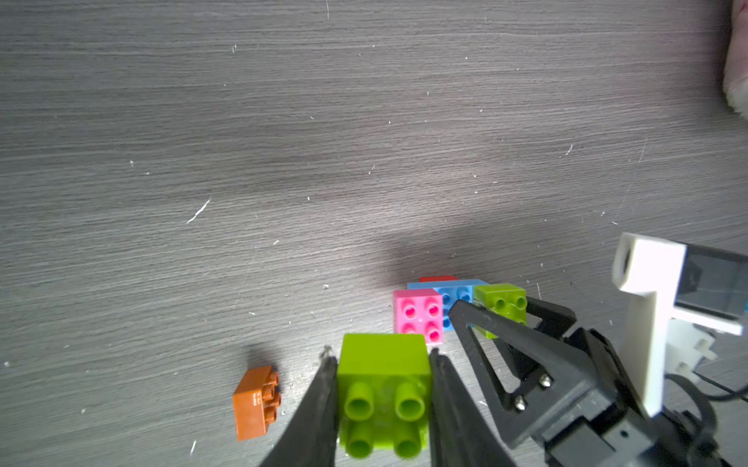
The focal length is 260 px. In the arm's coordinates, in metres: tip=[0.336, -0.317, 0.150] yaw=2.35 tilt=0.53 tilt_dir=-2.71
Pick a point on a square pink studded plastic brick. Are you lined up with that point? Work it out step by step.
Square pink studded plastic brick: at (417, 305)
Spot straight below the gripper: (380, 373)
Gap right in the picture ≈ 0.039 m
Gap up in the picture ≈ 0.004 m
Picture right, in the arm's axes = (cos(yaw), sin(yaw)) = (cos(2.35), sin(2.35)) = (-0.703, 0.711)
Picture up, in the arm's axes = (-sin(yaw), cos(yaw)) = (-0.711, -0.703)
Move = gap right × picture right + gap up × picture up = 0.039 × (-0.703, 0.711) + 0.004 × (-0.711, -0.703) = (-0.030, 0.025) m
Goal = tip + move = (0.336, -0.317) + (-0.030, 0.025) = (0.306, -0.292) m
Distance to move = √((-0.030)² + 0.025²) = 0.039 m
Lined up (within 0.02 m)? 0.039 ≥ 0.02, so no
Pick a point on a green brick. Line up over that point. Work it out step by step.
Green brick: at (383, 368)
Spot straight below the gripper: (380, 373)
Gap right in the picture ≈ -0.003 m
Gap up in the picture ≈ 0.010 m
Picture right, in the arm's axes = (cos(yaw), sin(yaw)) = (cos(2.35), sin(2.35)) = (-0.703, 0.711)
Picture up, in the arm's axes = (-sin(yaw), cos(yaw)) = (-0.711, -0.703)
Move = gap right × picture right + gap up × picture up = -0.003 × (-0.703, 0.711) + 0.010 × (-0.711, -0.703) = (-0.005, -0.009) m
Goal = tip + move = (0.336, -0.317) + (-0.005, -0.009) = (0.331, -0.326) m
Distance to move = √((-0.005)² + (-0.009)²) = 0.010 m
Lined up before moving (within 0.02 m)? 0.010 < 0.02, so yes
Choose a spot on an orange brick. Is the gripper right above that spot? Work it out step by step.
Orange brick: at (255, 396)
Spot straight below the gripper: (380, 373)
Gap right in the picture ≈ -0.068 m
Gap up in the picture ≈ -0.059 m
Picture right, in the arm's axes = (cos(yaw), sin(yaw)) = (cos(2.35), sin(2.35)) = (-0.703, 0.711)
Picture up, in the arm's axes = (-sin(yaw), cos(yaw)) = (-0.711, -0.703)
Move = gap right × picture right + gap up × picture up = -0.068 × (-0.703, 0.711) + (-0.059) × (-0.711, -0.703) = (0.090, -0.007) m
Goal = tip + move = (0.336, -0.317) + (0.090, -0.007) = (0.426, -0.324) m
Distance to move = √(0.090² + (-0.007)²) = 0.090 m
Lined up (within 0.02 m)? 0.090 ≥ 0.02, so no
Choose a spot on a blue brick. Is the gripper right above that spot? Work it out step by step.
Blue brick: at (456, 290)
Spot straight below the gripper: (380, 373)
Gap right in the picture ≈ 0.077 m
Gap up in the picture ≈ 0.007 m
Picture right, in the arm's axes = (cos(yaw), sin(yaw)) = (cos(2.35), sin(2.35)) = (-0.703, 0.711)
Picture up, in the arm's axes = (-sin(yaw), cos(yaw)) = (-0.711, -0.703)
Move = gap right × picture right + gap up × picture up = 0.077 × (-0.703, 0.711) + 0.007 × (-0.711, -0.703) = (-0.059, 0.050) m
Goal = tip + move = (0.336, -0.317) + (-0.059, 0.050) = (0.277, -0.267) m
Distance to move = √((-0.059)² + 0.050²) = 0.077 m
Lined up (within 0.02 m)? 0.077 ≥ 0.02, so no
